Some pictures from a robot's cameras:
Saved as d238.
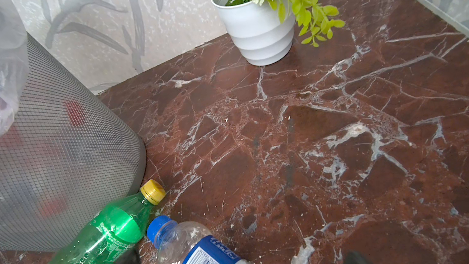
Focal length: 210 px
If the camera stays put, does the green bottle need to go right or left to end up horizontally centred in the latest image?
right
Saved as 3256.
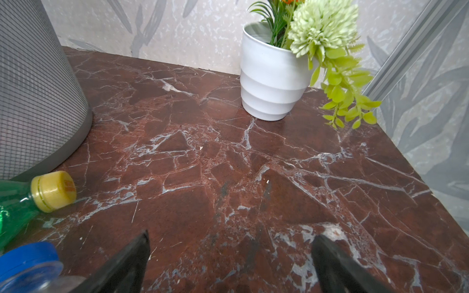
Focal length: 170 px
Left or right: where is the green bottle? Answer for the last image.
left
